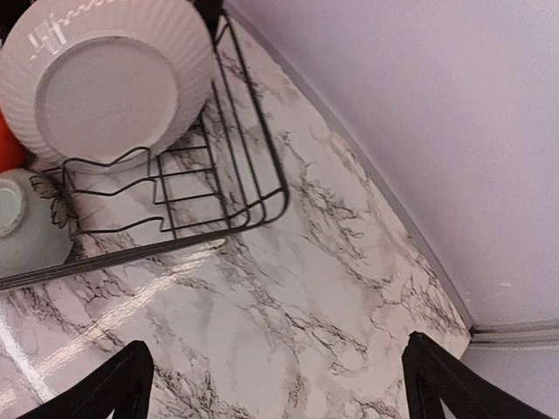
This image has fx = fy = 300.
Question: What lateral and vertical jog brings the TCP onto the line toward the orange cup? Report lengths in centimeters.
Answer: left 26.9, up 3.8

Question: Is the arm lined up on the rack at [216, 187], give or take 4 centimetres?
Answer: no

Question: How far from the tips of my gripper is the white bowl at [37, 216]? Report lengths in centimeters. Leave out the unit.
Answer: 23.0

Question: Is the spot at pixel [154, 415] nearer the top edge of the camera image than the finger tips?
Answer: no

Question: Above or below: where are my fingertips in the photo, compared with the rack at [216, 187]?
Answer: below

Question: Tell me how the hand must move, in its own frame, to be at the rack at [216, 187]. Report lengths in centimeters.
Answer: left 6.6, down 4.2, forward 25.0

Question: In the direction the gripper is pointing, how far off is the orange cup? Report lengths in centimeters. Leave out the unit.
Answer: 16.6

